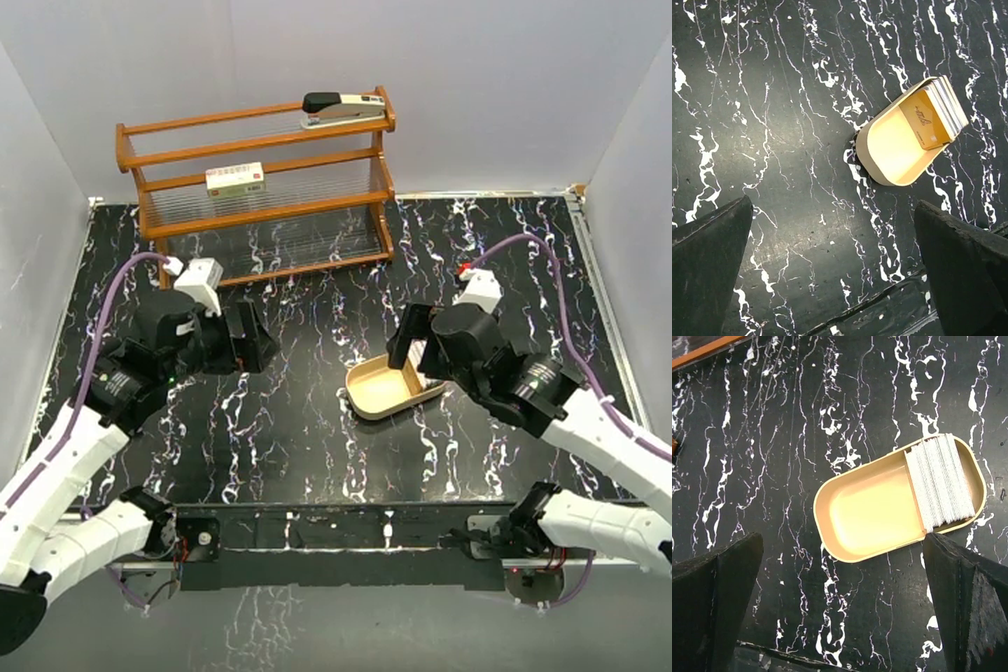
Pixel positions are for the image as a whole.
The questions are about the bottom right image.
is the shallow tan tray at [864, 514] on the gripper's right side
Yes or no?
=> yes
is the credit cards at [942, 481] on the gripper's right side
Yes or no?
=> yes
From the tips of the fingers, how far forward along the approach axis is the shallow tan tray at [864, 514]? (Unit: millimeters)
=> Around 135 millimeters to go.
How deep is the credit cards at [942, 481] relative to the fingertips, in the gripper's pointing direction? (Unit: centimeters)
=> Still 10.5 centimeters.
